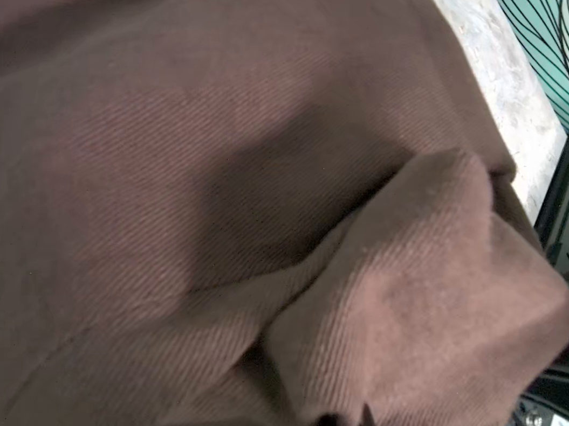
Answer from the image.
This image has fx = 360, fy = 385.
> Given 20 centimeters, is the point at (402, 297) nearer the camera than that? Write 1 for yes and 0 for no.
1
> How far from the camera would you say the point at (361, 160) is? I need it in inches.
4.3 inches
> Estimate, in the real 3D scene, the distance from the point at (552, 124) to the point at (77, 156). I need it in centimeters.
51.8 centimeters
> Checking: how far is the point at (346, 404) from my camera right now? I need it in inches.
3.1 inches
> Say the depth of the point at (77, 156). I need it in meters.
0.106 meters
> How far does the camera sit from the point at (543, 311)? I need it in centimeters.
9.3 centimeters
